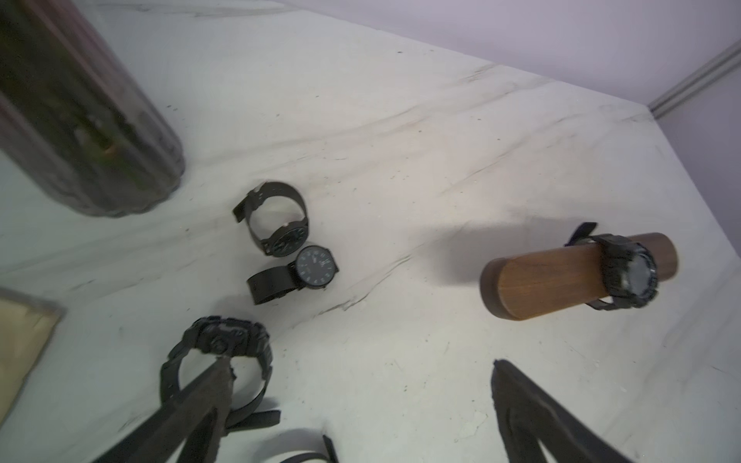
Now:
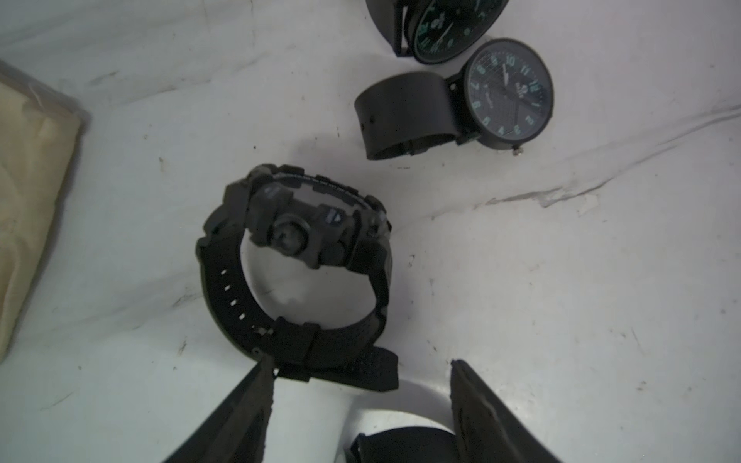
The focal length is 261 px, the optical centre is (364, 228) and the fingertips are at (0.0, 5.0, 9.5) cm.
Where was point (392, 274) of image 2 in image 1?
[274, 363]
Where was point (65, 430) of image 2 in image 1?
out of view
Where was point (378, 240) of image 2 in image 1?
[259, 340]
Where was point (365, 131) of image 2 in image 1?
[252, 293]
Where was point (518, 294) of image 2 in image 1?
[341, 357]
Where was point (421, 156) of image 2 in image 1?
[283, 298]
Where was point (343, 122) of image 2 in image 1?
[241, 288]
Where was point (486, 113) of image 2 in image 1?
[308, 275]
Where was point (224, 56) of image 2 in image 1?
[170, 263]
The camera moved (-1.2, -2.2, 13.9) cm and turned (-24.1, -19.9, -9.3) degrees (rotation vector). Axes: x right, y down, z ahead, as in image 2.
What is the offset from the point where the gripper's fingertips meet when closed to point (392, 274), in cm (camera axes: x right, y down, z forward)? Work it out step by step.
In image 1: (274, 363)
Lens distortion: small, but non-square pixels can throw off triangulation
Depth: about 12.0 cm
Right of the camera = (x - centre x) * depth / focal length = (392 - 364) * 12.0 / 261 = 1.3 cm
Down from the camera = (y - centre y) * depth / focal length = (274 - 228) * 12.0 / 261 = 2.1 cm
Offset = (right, down, depth) - fingertips = (1.3, 2.1, 12.0) - (0.0, 5.0, 9.5) = (1.3, -2.9, 2.5) cm
Would the fingertips close on that exact spot? no
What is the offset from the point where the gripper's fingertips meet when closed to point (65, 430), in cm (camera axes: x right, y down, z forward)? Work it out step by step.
In image 1: out of view, so can't triangulate
Depth: about 13.0 cm
Right of the camera: about -15.0 cm
Down from the camera: about 9.5 cm
Offset = (right, down, depth) - fingertips = (-15.0, 9.5, 13.0) - (0.0, 5.0, 9.5) = (-15.0, 4.5, 3.5) cm
Would the fingertips close on that exact spot? no
